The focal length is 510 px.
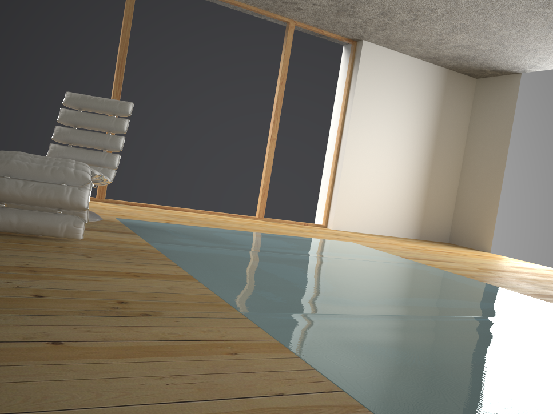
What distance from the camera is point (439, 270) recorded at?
410 centimetres

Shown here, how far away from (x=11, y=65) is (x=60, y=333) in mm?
4208

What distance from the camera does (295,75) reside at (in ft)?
20.2

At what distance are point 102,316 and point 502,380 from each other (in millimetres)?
1290

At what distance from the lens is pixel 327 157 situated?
653 centimetres

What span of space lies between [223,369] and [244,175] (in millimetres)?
4747

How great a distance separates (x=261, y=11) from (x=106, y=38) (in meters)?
1.81

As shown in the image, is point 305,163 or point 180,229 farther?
point 305,163

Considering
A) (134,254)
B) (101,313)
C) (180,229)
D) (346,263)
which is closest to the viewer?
(101,313)

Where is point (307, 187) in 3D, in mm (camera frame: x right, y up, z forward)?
(401, 256, 6452)

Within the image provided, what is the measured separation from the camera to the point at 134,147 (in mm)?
5381

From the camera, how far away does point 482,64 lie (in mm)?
6629

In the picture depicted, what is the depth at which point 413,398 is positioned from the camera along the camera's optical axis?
1.36m

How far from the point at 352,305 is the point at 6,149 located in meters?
3.97

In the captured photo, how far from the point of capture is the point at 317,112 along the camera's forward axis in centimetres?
638

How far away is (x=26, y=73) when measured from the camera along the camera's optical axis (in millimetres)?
4821

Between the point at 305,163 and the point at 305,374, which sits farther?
the point at 305,163

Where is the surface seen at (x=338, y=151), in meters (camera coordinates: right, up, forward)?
(0.81, 0.73, 6.58)

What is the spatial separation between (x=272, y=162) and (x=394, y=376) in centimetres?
478

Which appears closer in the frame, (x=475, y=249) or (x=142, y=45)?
(x=142, y=45)

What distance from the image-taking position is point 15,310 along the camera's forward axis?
1.54 m

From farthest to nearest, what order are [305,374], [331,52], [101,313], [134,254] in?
[331,52] > [134,254] > [101,313] > [305,374]

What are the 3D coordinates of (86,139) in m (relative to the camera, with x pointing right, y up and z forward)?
(-1.53, 0.55, 4.06)
